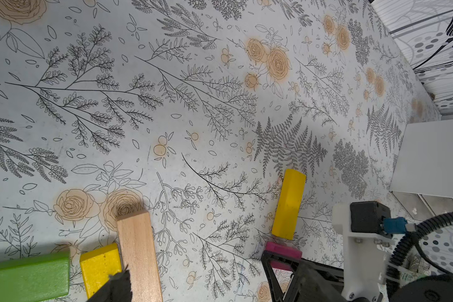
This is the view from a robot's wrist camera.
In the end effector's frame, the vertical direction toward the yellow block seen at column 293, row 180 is down.
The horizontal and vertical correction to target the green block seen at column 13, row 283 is 148 millimetres to the left and 59 millimetres down.
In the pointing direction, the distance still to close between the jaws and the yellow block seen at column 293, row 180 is 192 millimetres.
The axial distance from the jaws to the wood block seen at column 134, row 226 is 87 millimetres.
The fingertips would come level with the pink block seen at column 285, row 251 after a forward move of 144 millimetres.
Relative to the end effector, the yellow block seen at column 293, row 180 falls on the right.
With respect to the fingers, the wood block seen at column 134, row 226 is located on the left.
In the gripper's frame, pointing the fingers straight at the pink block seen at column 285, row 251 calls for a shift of 104 millimetres to the right and 147 millimetres down.
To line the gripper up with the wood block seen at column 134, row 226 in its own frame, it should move 71 millimetres to the left and 52 millimetres down.
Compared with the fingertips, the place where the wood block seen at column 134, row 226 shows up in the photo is higher.
